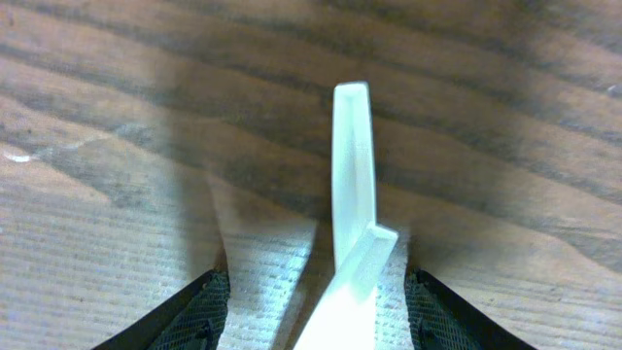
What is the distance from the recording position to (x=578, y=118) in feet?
0.264

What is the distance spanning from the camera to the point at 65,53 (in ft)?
0.250

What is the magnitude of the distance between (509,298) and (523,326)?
13 millimetres

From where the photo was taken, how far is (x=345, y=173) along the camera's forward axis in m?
0.084

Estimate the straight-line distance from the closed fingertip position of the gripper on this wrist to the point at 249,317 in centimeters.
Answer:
2.3

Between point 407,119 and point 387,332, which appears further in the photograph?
point 387,332

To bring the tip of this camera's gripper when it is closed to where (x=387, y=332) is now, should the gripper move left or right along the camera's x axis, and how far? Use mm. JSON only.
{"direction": "right", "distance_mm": 25}

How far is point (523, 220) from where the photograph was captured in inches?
3.53

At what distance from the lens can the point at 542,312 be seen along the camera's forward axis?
3.93 inches

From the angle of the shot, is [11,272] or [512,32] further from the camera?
[11,272]

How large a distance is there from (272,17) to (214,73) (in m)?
0.019

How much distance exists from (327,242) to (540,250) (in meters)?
0.064

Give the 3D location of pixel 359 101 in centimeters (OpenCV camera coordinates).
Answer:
(1.1, -1.8, 7.8)

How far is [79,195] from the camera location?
0.088 metres

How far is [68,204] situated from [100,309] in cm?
3.6

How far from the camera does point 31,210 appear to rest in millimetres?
89

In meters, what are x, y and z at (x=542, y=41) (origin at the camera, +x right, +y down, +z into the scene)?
(0.055, -0.032, 0.075)

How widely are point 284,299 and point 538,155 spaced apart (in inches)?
3.29

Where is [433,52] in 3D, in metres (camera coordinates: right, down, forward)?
(0.029, -0.029, 0.076)

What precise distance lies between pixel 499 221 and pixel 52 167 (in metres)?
0.125

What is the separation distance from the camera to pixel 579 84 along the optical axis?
7.8 centimetres

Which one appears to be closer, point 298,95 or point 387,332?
point 298,95

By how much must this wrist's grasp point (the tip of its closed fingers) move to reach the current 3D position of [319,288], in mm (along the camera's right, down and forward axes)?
(3, 1, 2)

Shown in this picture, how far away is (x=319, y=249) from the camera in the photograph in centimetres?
9.3
